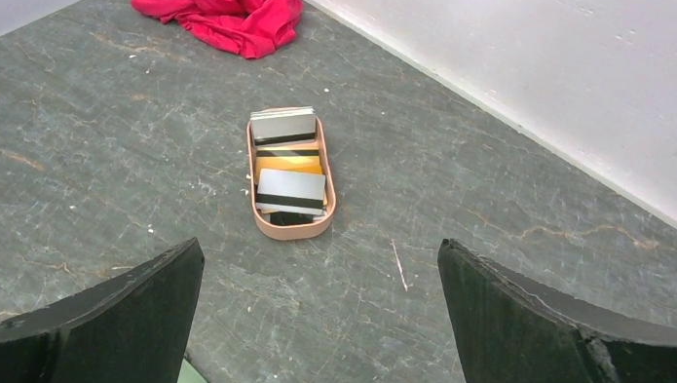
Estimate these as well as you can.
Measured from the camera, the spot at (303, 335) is 18.3 inches away.
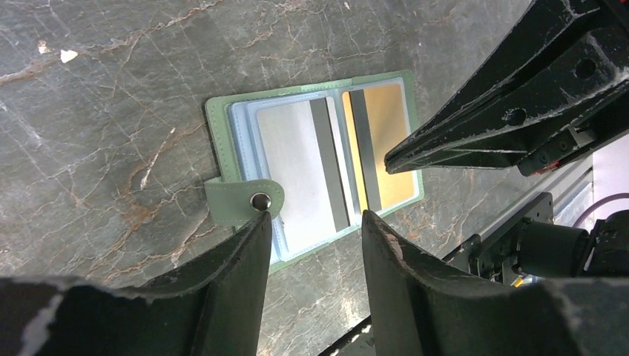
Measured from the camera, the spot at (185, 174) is 6.4 inches away.
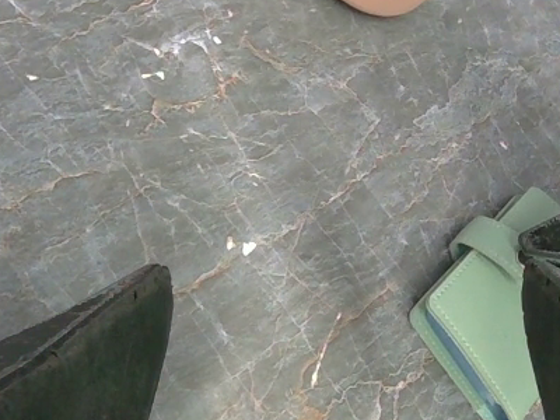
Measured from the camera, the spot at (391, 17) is 12.3 inches away.
